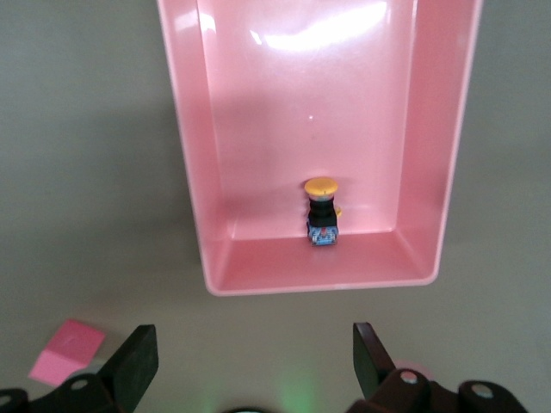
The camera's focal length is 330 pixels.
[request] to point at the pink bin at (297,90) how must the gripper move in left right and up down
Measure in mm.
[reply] right by 35; up by 164
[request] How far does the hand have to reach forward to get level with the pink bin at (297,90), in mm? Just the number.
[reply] 222
